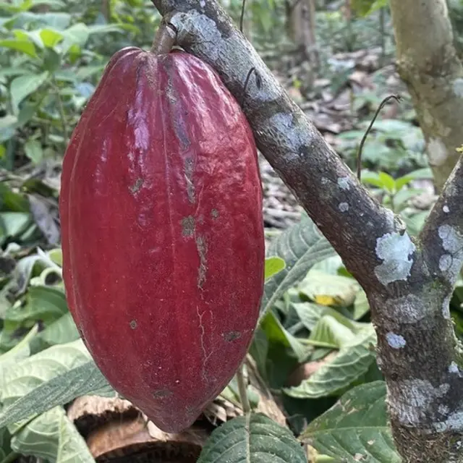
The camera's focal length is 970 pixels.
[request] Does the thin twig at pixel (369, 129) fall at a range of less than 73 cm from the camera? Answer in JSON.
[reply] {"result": true}
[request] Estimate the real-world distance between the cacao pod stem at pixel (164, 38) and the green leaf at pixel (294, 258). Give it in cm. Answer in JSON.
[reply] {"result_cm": 28.8}
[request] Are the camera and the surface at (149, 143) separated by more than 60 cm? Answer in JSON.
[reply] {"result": false}
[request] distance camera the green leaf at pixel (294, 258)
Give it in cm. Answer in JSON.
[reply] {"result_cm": 69.8}
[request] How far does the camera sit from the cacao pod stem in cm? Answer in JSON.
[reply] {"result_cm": 44.1}
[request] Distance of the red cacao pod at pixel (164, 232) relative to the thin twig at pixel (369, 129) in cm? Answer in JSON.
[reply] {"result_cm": 13.8}
